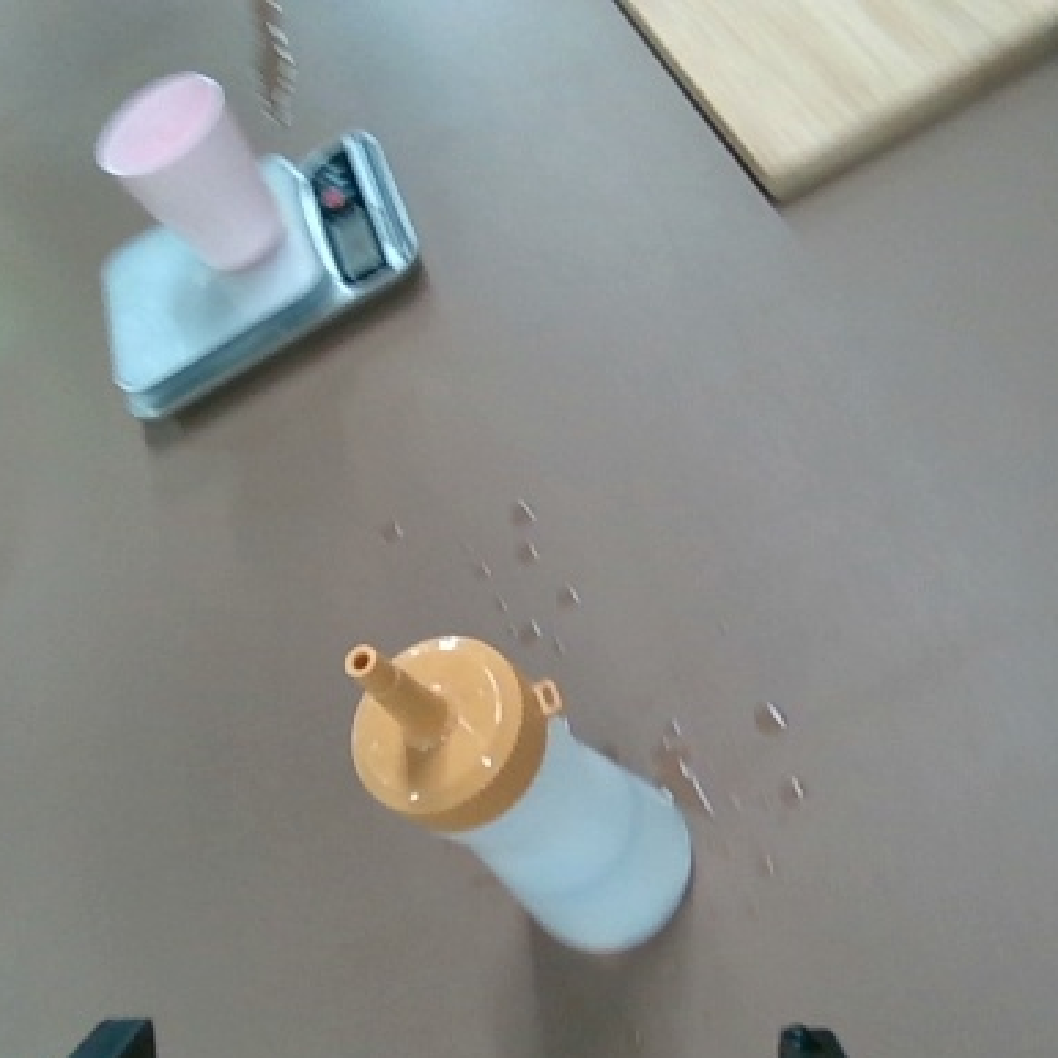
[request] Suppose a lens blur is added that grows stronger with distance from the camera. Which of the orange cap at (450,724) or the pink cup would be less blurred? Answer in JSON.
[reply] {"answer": "the orange cap"}
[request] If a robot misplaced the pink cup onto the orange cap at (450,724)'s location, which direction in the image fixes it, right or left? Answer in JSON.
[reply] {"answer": "left"}
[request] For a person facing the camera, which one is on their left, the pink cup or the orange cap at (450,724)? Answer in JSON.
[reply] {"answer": "the orange cap"}
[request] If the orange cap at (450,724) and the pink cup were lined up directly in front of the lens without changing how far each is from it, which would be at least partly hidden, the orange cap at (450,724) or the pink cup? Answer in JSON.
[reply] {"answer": "the pink cup"}
